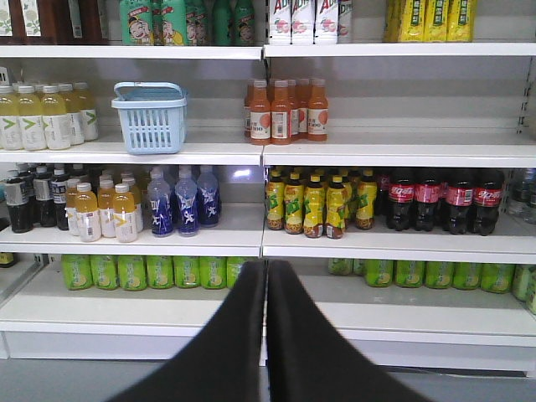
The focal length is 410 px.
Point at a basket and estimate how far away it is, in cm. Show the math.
Location: (152, 110)
Edges: (120, 118), (185, 118)
Apparent span = 185 - 120 = 65 px
Actual span ≈ 17.9 cm
Distance = focal length * actual span / apparent span = 410 * 17.9 / 65 = 112.9 cm
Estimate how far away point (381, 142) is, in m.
1.32
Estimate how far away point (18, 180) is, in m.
1.36
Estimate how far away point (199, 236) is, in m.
1.36
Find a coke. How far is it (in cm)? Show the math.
Location: (403, 182)
Edges: (389, 197), (412, 200)
Apparent span = sqrt((412 - 389)^2 + (200 - 197)^2) = 23 px
Actual span ≈ 7.4 cm
Distance = focal length * actual span / apparent span = 410 * 7.4 / 23 = 131.9 cm
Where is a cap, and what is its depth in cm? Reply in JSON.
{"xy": [85, 188], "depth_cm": 128.0}
